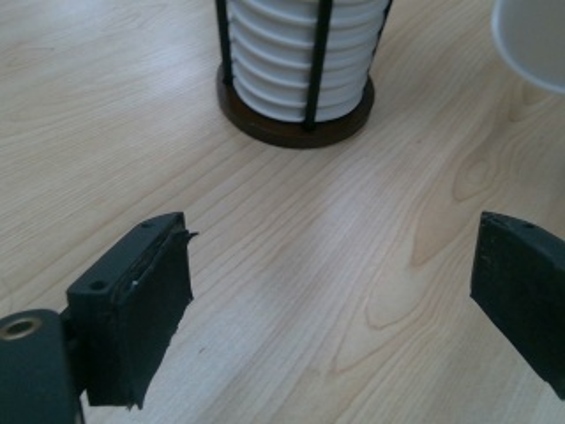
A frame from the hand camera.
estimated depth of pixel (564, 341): 7 centimetres
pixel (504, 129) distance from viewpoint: 27 centimetres
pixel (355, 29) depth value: 19 centimetres
